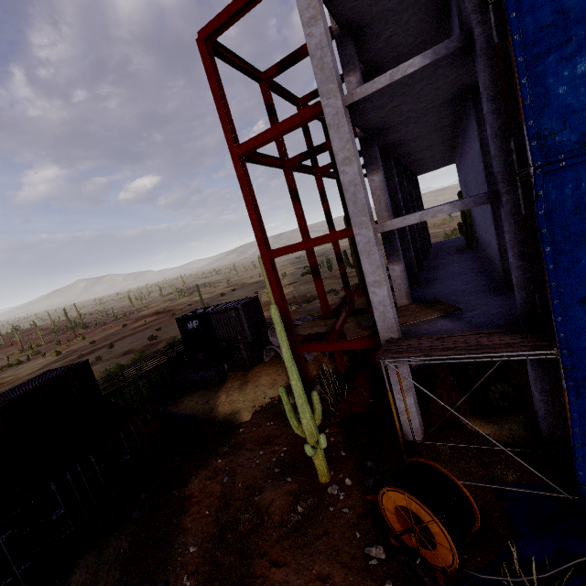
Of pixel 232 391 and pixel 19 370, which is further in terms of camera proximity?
pixel 19 370

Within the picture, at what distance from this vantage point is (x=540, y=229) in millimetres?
6082

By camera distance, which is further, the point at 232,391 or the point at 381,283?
the point at 232,391

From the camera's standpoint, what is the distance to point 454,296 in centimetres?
1300

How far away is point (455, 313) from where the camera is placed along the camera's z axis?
10984mm

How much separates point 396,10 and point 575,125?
10014 millimetres

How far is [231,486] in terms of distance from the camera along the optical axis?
1093 centimetres

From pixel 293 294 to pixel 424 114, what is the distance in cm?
5347

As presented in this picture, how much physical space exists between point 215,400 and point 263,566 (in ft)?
34.5

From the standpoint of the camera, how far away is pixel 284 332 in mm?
9172

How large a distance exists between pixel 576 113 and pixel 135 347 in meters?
62.7

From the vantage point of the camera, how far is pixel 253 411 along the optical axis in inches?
620

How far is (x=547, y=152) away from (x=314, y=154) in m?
9.53

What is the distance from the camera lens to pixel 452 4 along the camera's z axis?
10703 millimetres

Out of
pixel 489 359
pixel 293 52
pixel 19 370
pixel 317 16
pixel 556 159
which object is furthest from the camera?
pixel 19 370

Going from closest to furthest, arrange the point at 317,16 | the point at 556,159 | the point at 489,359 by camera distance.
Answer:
the point at 556,159 < the point at 489,359 < the point at 317,16

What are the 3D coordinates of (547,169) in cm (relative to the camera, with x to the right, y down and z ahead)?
(503, -244, 580)

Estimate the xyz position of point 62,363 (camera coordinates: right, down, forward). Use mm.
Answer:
(-45928, 14153, 58438)

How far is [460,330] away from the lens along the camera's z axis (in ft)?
31.2

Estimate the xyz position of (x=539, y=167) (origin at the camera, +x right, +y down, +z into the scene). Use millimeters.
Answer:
(4915, -2508, 5836)

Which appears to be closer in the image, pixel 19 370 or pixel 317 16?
pixel 317 16

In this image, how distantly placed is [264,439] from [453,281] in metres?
12.3

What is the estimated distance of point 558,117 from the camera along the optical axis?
5.53 m
